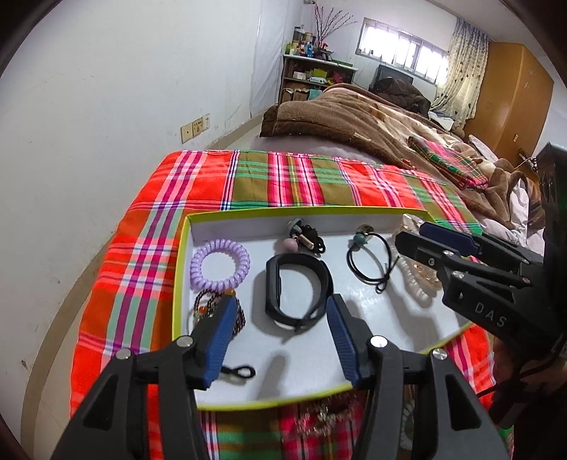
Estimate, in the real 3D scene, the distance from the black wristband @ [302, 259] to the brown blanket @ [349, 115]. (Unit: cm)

47.1cm.

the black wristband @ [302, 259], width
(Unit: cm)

5.1cm.

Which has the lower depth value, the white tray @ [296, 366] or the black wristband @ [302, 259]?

The white tray.

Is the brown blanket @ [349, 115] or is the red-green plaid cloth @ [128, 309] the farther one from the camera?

The brown blanket.

